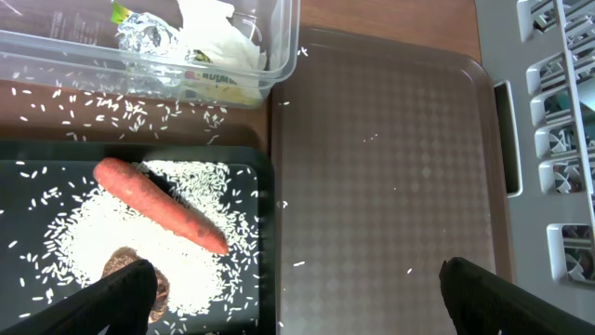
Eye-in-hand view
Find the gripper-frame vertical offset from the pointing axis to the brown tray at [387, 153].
0.069 metres down
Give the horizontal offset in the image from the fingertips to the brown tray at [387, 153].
0.103 metres to the right
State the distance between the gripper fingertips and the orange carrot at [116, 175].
Approx. 0.219 metres
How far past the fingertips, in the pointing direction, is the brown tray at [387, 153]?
Approx. 0.257 metres
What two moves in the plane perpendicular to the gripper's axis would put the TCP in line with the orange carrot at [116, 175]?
0.153 metres to the left, then 0.044 metres down
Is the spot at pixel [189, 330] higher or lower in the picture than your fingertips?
Lower
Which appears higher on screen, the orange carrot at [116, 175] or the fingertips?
The orange carrot at [116, 175]
